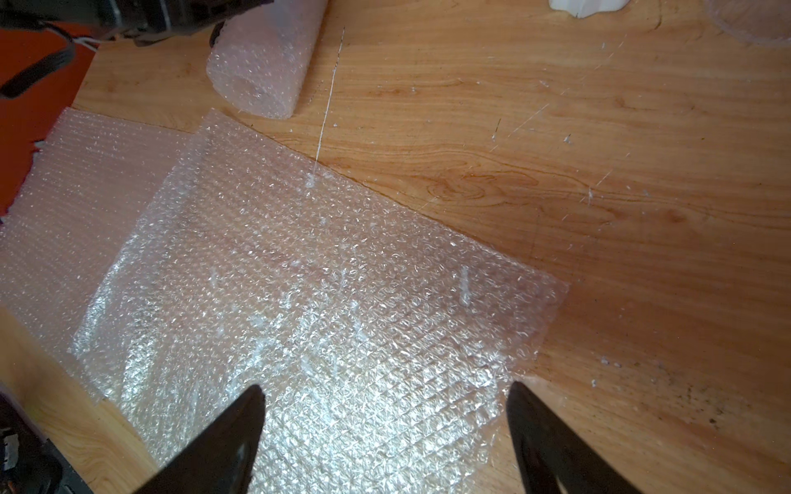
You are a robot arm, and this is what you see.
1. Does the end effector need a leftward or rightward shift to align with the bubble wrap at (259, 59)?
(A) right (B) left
B
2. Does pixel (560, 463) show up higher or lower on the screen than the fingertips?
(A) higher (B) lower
B
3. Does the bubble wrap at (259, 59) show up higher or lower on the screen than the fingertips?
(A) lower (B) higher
B
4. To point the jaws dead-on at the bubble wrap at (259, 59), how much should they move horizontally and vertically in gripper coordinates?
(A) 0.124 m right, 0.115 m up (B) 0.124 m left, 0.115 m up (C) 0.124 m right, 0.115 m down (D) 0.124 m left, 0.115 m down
B
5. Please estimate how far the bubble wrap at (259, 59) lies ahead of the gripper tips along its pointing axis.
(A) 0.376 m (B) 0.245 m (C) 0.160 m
B
